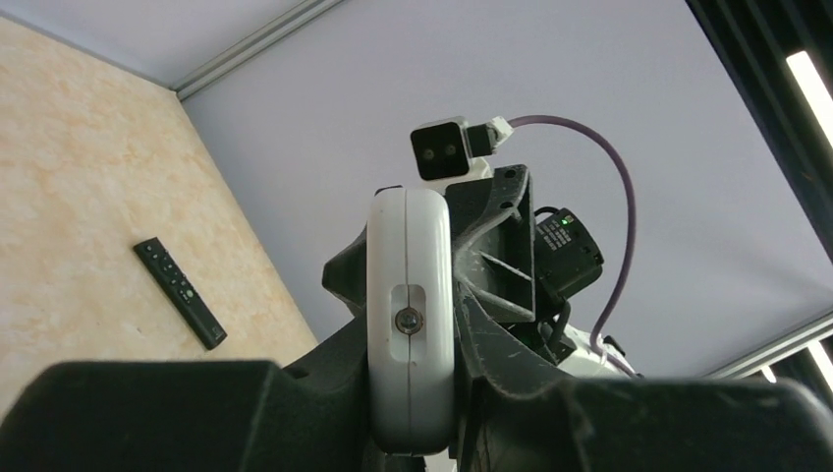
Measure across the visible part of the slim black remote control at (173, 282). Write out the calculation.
Physical size ≈ 15.1 cm
Edges: (143, 241), (218, 344)
Apparent size = √((218 - 143)² + (344 - 241)²) = 127 px
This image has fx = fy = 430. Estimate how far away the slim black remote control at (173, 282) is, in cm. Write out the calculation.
Distance from the camera = focal length × physical size / apparent size = 430 × 15.1 / 127 = 51.1 cm
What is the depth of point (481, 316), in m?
0.12
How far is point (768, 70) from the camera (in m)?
2.06
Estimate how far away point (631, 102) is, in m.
0.81
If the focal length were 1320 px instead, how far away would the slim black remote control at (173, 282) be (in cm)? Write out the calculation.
Distance from the camera = focal length × physical size / apparent size = 1320 × 15.1 / 127 = 156.9 cm
